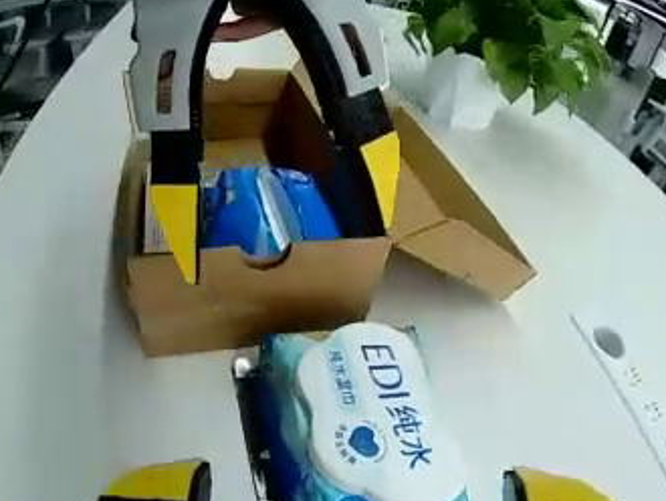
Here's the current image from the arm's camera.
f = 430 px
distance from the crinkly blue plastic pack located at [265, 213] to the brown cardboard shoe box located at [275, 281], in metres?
~0.067 m
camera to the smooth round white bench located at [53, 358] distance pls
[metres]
~0.240 m
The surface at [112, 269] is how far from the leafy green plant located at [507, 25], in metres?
~0.577 m
